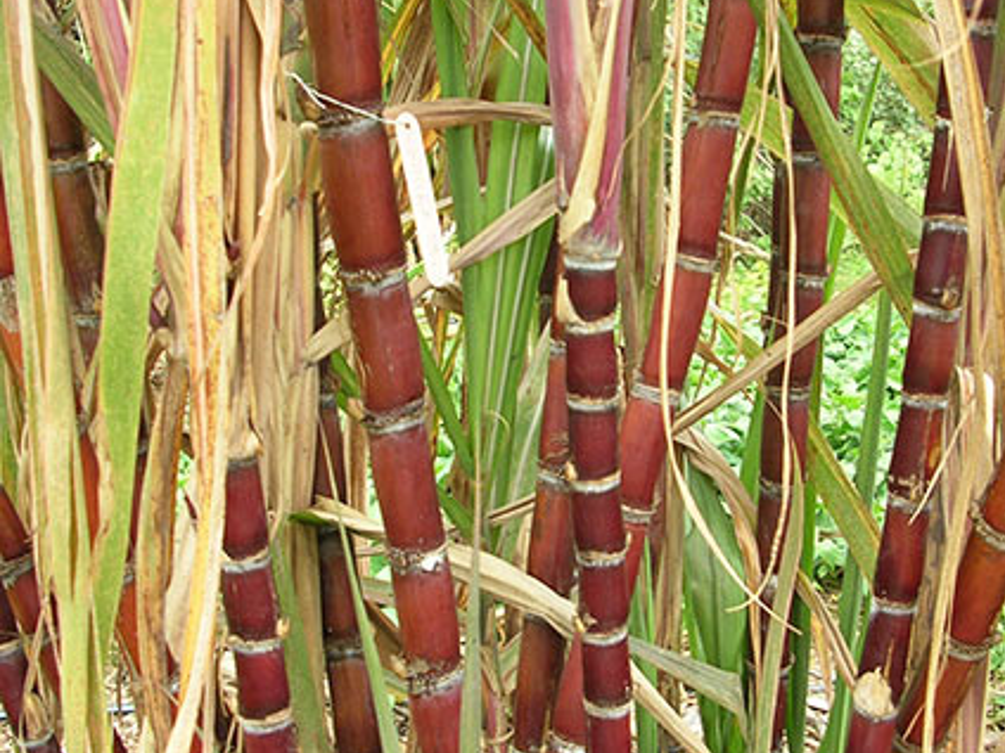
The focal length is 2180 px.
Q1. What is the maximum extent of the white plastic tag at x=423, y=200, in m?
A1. ~0.111 m

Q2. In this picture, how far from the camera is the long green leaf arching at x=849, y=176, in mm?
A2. ~1667 mm

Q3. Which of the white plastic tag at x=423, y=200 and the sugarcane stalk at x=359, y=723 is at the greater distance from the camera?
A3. the sugarcane stalk

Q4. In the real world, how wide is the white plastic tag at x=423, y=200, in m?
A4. ~0.015 m

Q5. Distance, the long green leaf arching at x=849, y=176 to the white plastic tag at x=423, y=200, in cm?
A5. ~44.4 cm

